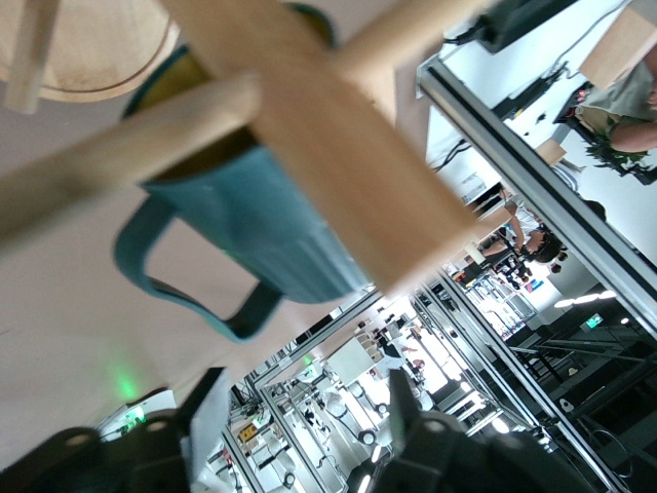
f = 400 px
Operator: For this image, determine the depth of the spot at (146, 130). Measure in inches. Round it.
Robot: 3 inches
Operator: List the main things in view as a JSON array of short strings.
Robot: ["teal mug", "wooden rods and beam", "round wooden piece", "table surface", "black gripper fingers", "metal frame", "people", "ceiling lights", "cables"]
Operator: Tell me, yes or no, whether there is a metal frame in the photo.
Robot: Yes, there is.
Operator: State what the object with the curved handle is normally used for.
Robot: Holding drinks
Operator: Is the spot at (468, 206) set back farther from the camera than the spot at (117, 344)? Write 1 for yes and 0 for no.
Robot: 0
Operator: please estimate depth for the cup at (247, 236)
Measure in inches. Round it.
Robot: 5 inches
